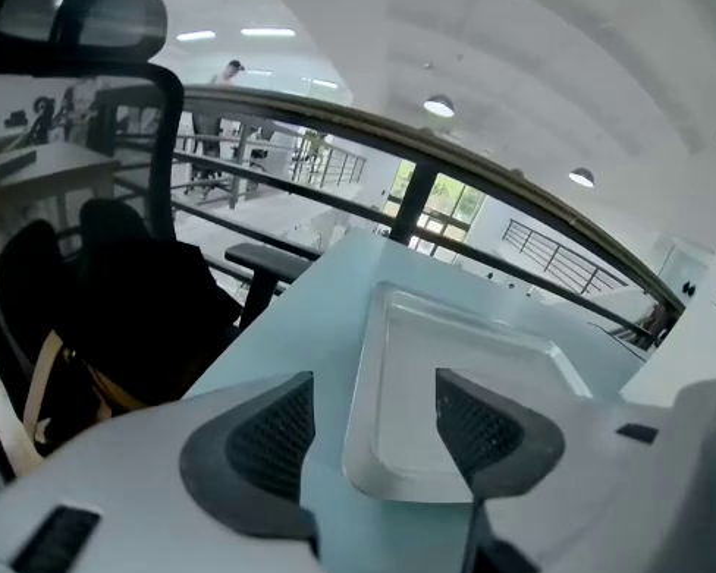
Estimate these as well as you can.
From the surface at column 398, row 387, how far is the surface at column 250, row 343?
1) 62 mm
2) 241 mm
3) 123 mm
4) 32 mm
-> 3
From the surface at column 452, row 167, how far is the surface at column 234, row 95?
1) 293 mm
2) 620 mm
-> 2
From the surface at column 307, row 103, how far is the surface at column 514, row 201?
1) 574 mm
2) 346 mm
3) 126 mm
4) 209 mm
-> 1
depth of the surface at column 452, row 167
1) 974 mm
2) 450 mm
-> 2
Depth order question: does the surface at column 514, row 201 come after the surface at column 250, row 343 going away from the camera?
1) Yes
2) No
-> 1
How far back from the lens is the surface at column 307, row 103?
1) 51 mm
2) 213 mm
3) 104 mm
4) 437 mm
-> 4
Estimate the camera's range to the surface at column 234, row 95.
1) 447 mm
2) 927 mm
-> 1
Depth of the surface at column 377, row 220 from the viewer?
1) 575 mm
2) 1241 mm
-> 1
